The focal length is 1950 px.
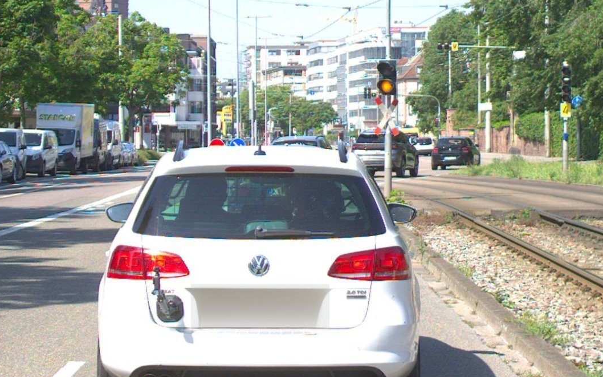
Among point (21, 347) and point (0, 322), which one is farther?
point (0, 322)

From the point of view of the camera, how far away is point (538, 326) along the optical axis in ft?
48.3

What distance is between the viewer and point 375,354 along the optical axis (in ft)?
31.2

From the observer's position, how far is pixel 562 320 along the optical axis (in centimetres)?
1594

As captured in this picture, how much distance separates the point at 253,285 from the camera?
982 centimetres

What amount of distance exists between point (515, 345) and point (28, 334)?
12.0 ft

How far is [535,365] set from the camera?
1311 centimetres

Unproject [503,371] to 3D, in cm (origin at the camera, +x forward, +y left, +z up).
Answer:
(1262, -130, -117)

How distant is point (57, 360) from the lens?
43.1 ft

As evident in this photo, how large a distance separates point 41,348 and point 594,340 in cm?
410

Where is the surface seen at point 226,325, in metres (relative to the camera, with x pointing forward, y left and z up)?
(9.73, 0.37, -0.68)

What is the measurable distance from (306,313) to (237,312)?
338 millimetres

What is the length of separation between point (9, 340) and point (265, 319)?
504 cm

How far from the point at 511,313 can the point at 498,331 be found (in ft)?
1.12

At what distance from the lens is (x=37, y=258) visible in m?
23.4

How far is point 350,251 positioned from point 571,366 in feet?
10.2

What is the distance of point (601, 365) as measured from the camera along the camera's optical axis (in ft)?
41.4

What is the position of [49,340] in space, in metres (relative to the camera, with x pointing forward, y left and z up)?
(14.40, 1.85, -1.11)

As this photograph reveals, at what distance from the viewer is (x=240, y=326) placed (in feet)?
31.9
